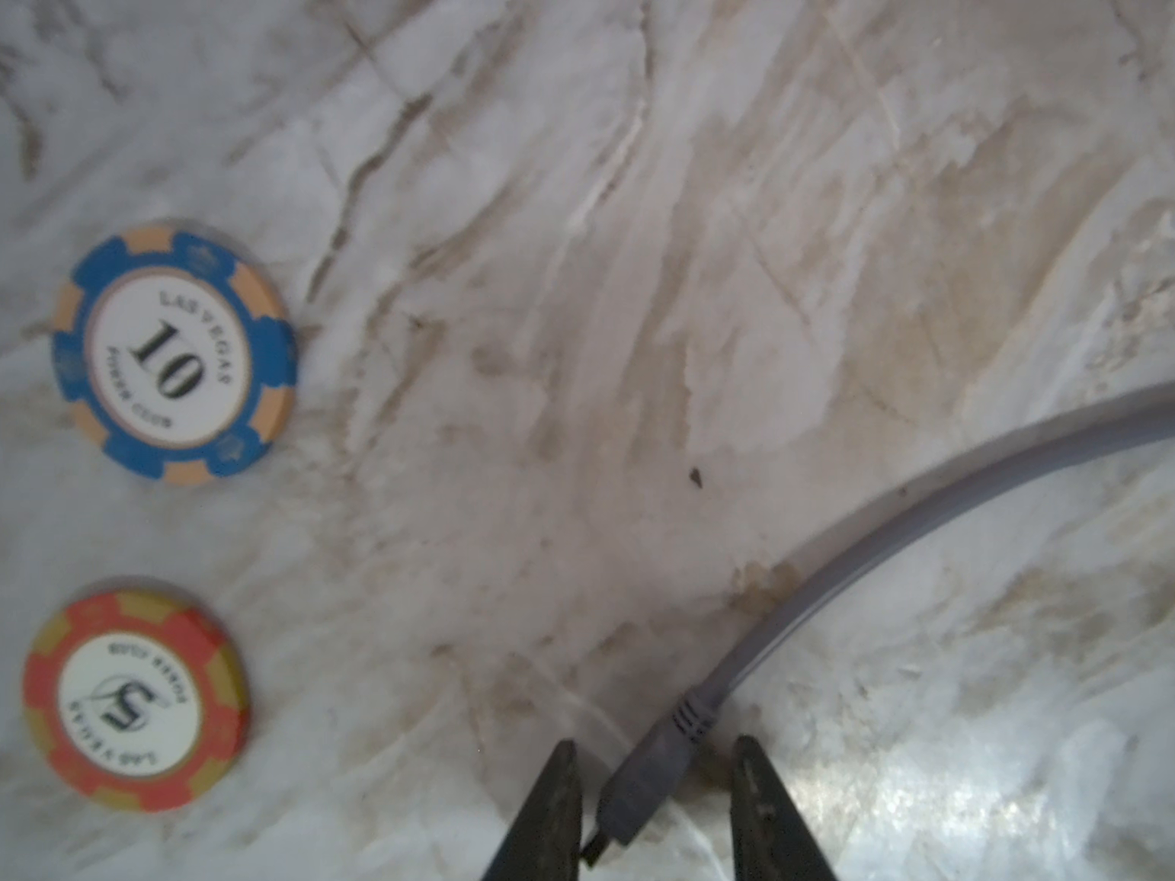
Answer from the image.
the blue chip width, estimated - 4.2 centimeters
